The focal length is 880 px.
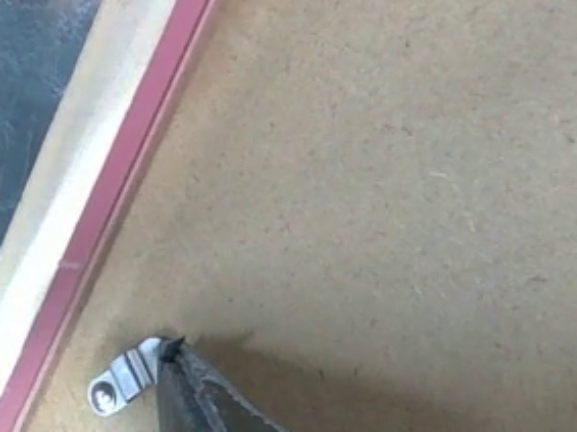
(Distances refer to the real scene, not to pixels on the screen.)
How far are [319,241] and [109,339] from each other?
4.6 centimetres

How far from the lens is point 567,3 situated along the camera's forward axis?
126 millimetres

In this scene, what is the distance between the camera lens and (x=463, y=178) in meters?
0.13

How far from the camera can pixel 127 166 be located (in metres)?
0.15

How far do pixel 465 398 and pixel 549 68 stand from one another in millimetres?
46

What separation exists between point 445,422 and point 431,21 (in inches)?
2.24

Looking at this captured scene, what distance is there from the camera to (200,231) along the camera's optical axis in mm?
151

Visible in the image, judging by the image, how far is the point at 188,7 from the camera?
146mm

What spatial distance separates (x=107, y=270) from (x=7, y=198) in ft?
0.14

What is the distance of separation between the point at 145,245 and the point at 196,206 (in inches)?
0.51

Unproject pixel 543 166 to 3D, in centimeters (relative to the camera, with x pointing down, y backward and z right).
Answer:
(-0.6, -12.7, 3.2)

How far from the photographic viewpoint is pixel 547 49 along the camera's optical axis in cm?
12.7

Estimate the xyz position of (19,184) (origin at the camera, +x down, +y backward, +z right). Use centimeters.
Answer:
(-0.7, -18.6, -5.8)

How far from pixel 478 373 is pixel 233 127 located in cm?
5.4

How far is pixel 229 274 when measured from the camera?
14.8cm

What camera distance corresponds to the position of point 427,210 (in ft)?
0.44

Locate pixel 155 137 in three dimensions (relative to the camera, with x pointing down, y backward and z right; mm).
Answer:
(-14, -154, -23)

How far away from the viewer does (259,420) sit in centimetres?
10.7
